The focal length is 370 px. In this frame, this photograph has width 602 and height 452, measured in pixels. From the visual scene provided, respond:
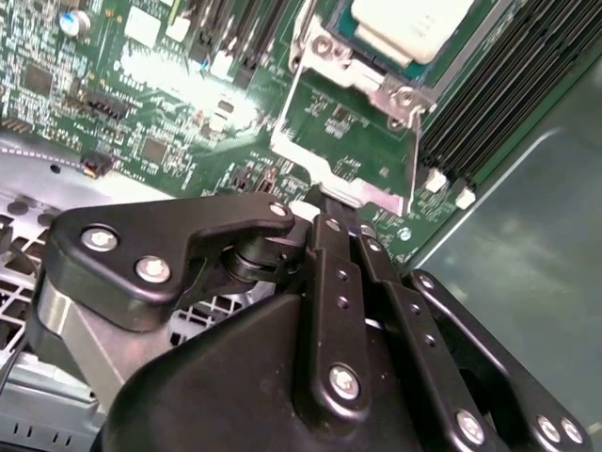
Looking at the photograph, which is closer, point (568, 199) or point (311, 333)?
point (311, 333)

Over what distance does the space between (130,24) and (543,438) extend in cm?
19.9

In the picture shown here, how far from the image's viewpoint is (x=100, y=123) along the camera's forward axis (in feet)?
0.60

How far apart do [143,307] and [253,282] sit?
51mm

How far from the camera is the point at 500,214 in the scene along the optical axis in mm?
188

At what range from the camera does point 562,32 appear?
16.2cm

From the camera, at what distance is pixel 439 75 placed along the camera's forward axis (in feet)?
0.56

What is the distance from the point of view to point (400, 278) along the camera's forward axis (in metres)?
0.12

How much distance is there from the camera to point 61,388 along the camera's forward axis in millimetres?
173

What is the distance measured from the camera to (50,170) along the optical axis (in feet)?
0.70

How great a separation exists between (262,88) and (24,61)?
0.11m

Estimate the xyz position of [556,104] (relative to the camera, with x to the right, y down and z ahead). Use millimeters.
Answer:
(126, -59, 181)

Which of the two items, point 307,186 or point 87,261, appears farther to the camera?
point 307,186

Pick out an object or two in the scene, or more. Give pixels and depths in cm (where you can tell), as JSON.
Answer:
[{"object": "seated cpu", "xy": [404, 24], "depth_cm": 15.4}, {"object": "green board", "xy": [179, 68], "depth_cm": 17.0}, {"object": "raised cpu cover", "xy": [349, 185]}]

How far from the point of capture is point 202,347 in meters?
0.07

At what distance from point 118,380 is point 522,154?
0.662 feet

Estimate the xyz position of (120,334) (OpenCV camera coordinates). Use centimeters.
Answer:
(-3.3, 2.0, 6.8)

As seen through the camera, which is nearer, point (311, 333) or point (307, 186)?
point (311, 333)
